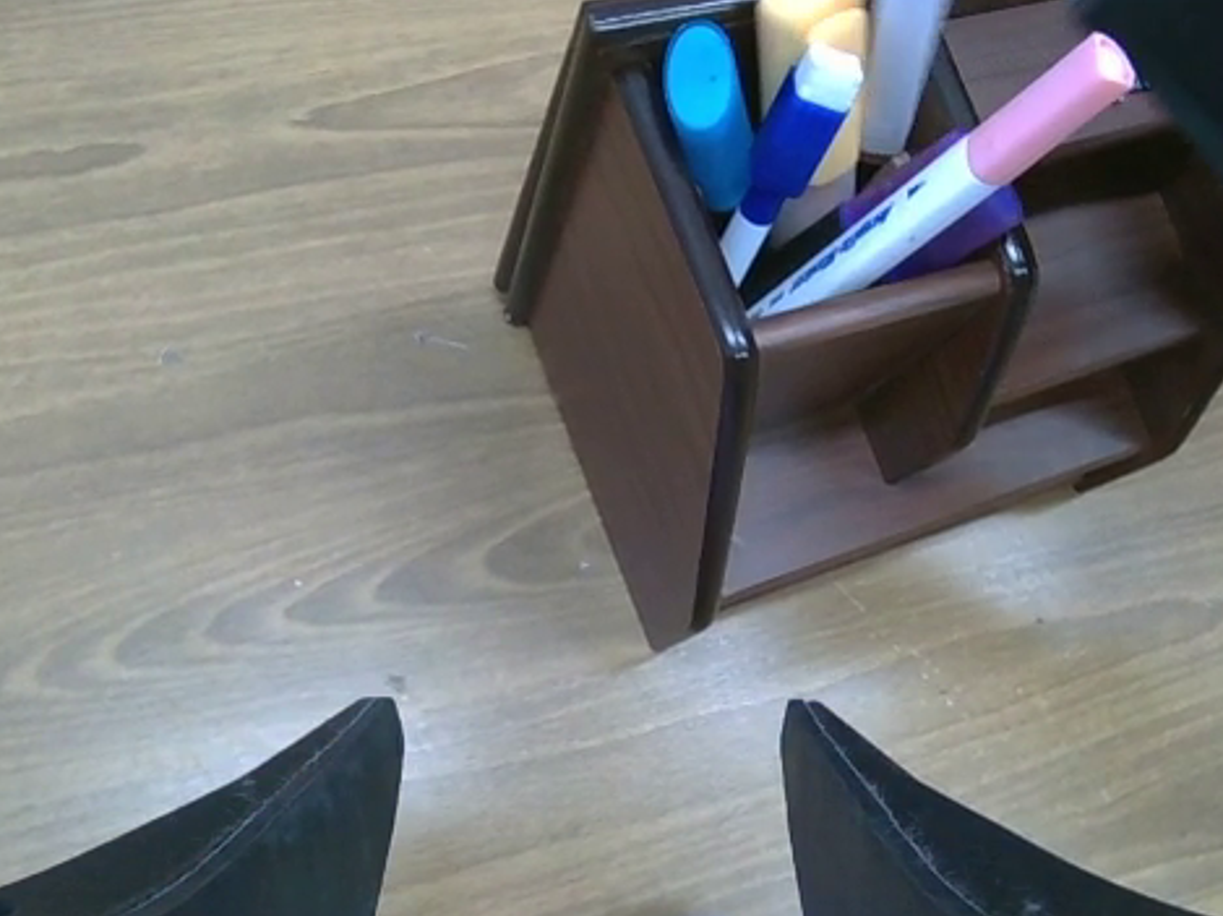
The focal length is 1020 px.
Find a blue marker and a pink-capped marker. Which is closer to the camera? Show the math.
Blue marker: pixel (697, 79), depth ≈ 21.4 cm
Pink-capped marker: pixel (1091, 74), depth ≈ 18.3 cm
Depths: 18.3 < 21.4
Answer: pink-capped marker
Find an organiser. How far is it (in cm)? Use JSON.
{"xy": [971, 348], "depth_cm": 25.9}
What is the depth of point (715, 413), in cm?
22.8
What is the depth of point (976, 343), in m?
0.256
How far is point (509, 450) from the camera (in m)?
0.341
